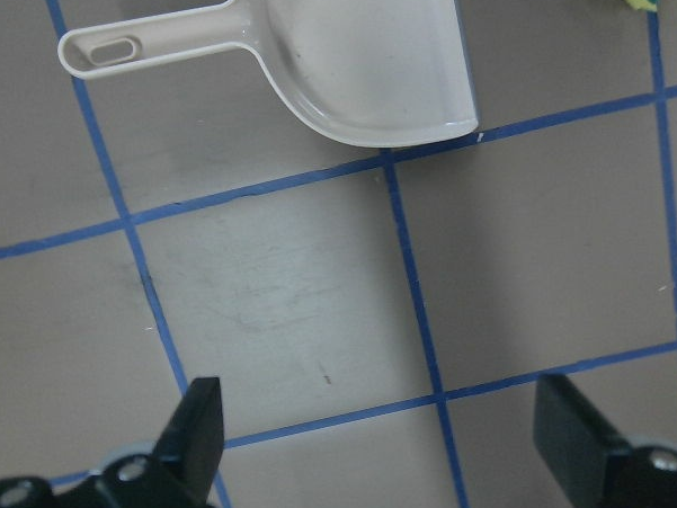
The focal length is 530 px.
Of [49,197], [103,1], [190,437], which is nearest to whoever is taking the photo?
[190,437]

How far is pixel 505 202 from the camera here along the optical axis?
46.8 centimetres

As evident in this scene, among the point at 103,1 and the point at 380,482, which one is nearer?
the point at 103,1

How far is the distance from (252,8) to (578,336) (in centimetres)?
40.5

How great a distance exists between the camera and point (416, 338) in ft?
1.636

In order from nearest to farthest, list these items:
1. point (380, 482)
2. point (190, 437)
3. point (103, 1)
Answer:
point (190, 437), point (103, 1), point (380, 482)

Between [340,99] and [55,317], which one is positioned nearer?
[340,99]

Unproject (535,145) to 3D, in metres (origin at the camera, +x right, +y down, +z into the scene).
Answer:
(0.171, -0.094, 0.457)

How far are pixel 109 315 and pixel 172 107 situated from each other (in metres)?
0.200

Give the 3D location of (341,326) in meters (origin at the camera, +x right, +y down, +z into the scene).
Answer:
(0.003, 0.068, 0.495)

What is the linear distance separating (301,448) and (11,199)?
35.4 cm

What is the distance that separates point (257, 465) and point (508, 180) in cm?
36.7

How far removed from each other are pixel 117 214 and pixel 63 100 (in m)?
0.104

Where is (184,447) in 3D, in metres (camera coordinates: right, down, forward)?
(-0.032, 0.040, 0.109)

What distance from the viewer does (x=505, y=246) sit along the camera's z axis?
478mm

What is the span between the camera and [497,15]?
431mm

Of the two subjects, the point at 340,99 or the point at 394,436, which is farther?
the point at 394,436

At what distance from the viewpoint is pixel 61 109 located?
446 millimetres

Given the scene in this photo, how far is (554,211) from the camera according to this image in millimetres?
470

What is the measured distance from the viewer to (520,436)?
0.525 m

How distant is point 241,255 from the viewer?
47.8cm

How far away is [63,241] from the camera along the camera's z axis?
473mm

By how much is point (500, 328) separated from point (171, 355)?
312 mm
